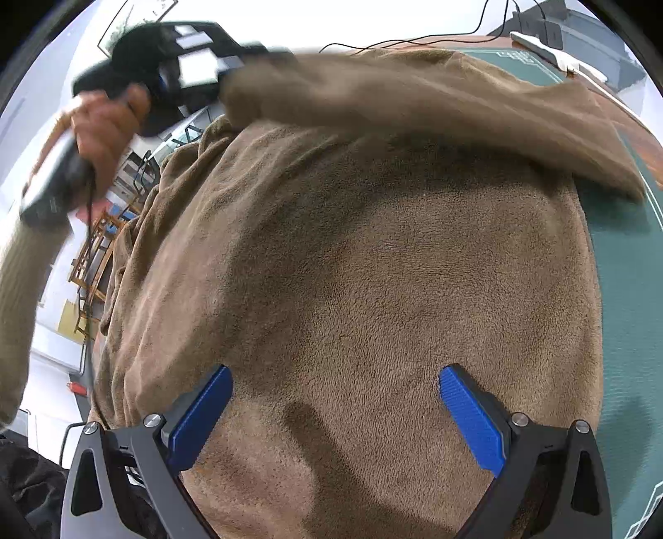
pixel column 445, row 173 or pixel column 315, row 486 farther away ... pixel column 445, row 173
lens-to-pixel column 167, row 171 distance ... 33 centimeters
viewer distance to pixel column 403, row 180 ... 17 centimeters
proximity winner pixel column 519, row 396 vs pixel column 139, row 305 ... pixel column 519, row 396
camera depth of pixel column 528, row 310 ... 11 centimeters
pixel column 315, row 486–pixel column 519, row 396 distance ... 12 centimeters
